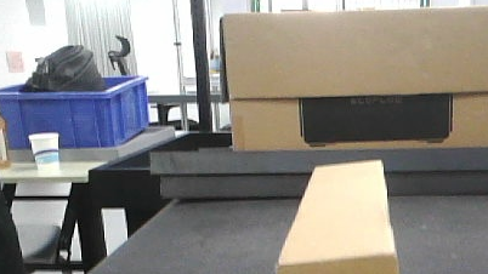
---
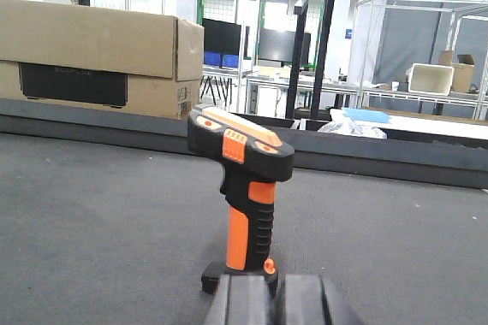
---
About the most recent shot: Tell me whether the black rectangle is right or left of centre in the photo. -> left
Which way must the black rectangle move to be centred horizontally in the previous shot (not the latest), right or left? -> left
